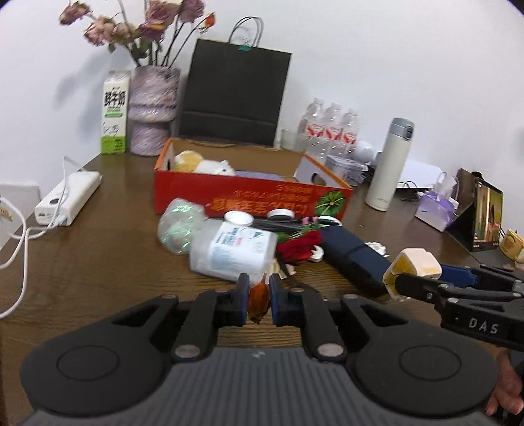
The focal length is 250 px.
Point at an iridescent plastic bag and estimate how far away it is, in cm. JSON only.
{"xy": [182, 219], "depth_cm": 25.9}
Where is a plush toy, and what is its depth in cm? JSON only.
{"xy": [188, 162], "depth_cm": 42.6}
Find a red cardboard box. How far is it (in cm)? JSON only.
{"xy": [222, 194], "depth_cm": 35.1}
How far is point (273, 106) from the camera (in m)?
0.58
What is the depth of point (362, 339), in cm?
6.7
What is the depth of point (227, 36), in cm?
55.1
